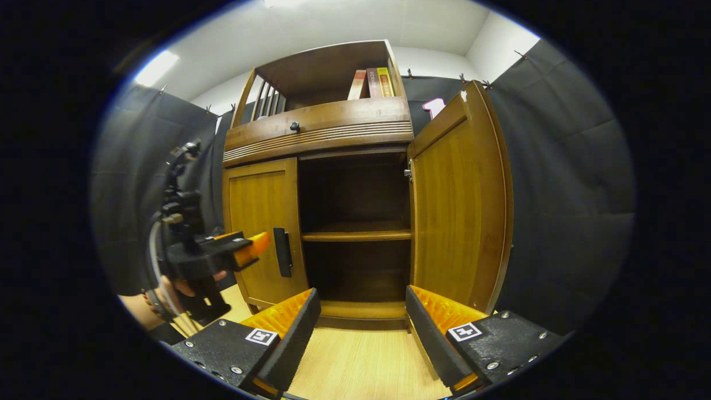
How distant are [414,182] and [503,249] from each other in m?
0.284

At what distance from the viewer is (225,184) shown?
19.12 inches

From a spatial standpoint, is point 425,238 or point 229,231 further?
point 229,231

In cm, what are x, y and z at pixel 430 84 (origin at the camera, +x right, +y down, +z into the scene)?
(47.7, -84.5, 89.2)

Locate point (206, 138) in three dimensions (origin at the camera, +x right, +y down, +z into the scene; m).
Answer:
(-1.144, -0.546, 0.995)

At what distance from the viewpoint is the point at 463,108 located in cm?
14.6

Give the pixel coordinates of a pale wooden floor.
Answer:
[365,366]

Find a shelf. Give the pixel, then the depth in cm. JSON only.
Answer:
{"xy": [356, 235], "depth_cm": 43.8}

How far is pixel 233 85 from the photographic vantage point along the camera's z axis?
109.5cm

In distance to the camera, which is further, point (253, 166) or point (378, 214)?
point (378, 214)

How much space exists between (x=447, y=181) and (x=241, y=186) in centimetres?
53.5

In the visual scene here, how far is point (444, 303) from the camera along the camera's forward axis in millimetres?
98

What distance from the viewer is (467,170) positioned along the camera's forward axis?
0.547 ft

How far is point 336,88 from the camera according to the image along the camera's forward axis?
82.4 cm

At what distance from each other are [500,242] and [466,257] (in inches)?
2.49

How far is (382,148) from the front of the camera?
1.395ft

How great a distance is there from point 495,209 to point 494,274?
66 mm

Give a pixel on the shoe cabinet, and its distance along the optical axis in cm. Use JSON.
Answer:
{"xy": [331, 136], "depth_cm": 43.5}

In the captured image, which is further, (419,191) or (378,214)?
(378,214)

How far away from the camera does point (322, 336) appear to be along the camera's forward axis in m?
0.455
